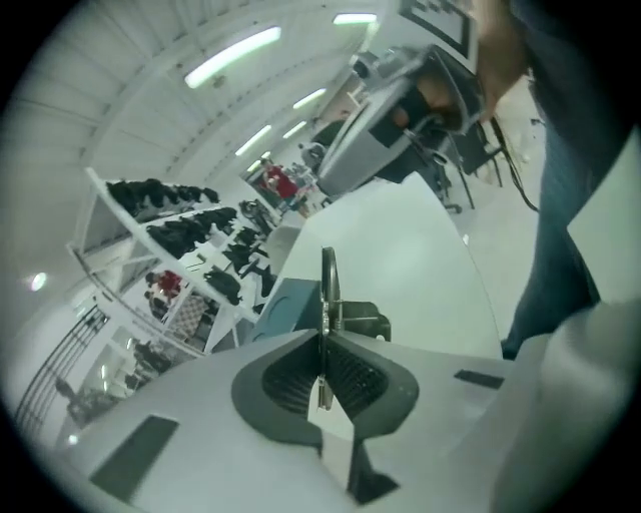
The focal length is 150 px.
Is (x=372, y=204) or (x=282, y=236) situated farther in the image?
(x=282, y=236)

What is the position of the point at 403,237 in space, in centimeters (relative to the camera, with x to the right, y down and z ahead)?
(19.6, -4.2, 32.4)

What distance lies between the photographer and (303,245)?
2.276ft

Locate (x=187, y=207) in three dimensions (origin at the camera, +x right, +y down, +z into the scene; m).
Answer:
(-1.512, -0.556, 1.379)

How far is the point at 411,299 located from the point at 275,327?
270 mm

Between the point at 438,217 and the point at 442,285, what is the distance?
16.7cm

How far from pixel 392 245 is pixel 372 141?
0.961 feet

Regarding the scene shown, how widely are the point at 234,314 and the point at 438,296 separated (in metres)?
1.037

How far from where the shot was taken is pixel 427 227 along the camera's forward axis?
0.289 metres

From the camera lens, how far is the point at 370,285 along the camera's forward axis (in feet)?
1.020

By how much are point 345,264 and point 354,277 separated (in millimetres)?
63

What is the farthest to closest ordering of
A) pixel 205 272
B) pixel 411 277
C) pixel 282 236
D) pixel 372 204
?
1. pixel 282 236
2. pixel 205 272
3. pixel 372 204
4. pixel 411 277

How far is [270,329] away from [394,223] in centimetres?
39.7

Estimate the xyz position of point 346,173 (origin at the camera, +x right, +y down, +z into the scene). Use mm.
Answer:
(20, -61, 103)

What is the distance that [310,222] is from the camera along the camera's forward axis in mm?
837

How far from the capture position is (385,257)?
32.9cm

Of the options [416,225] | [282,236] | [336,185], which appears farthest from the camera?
[282,236]

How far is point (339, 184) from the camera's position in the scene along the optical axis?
0.112m

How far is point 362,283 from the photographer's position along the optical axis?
0.329m

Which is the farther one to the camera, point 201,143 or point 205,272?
point 201,143

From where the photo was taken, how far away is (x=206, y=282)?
0.743 metres

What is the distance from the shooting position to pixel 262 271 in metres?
1.302

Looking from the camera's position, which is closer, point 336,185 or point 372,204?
point 336,185
